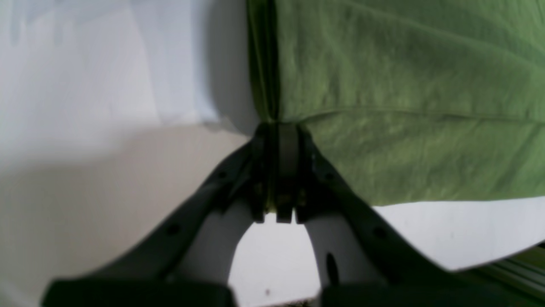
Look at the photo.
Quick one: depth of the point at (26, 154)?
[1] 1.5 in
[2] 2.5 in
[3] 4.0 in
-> 3
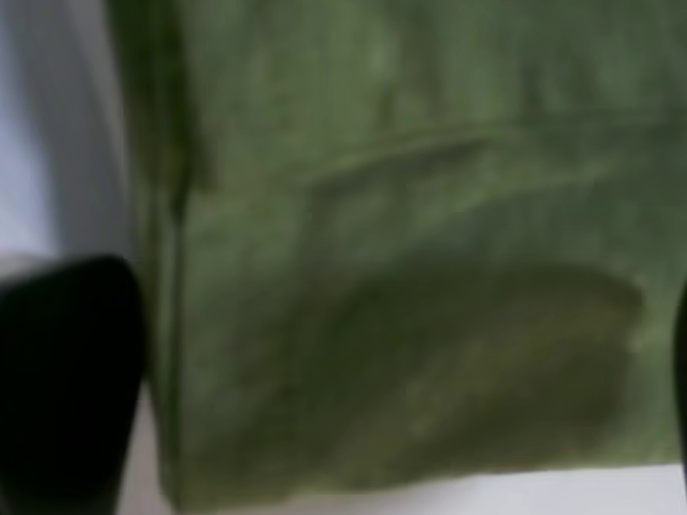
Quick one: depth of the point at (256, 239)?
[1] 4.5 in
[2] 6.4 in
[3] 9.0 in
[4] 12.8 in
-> 1
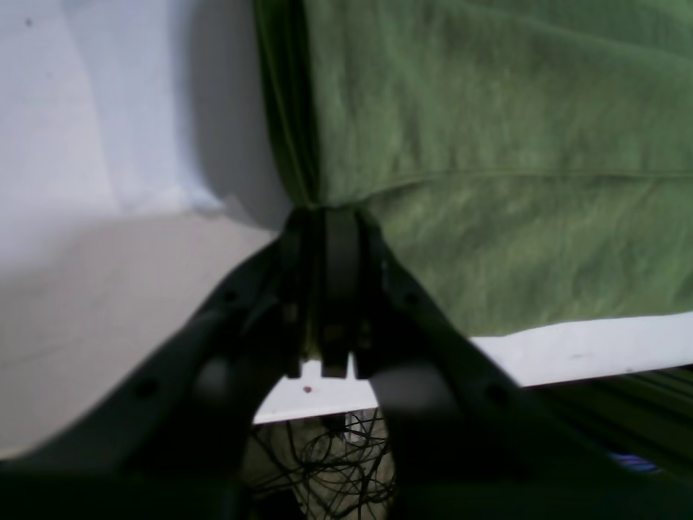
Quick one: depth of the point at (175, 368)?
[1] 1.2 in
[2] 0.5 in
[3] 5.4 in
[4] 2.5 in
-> 4
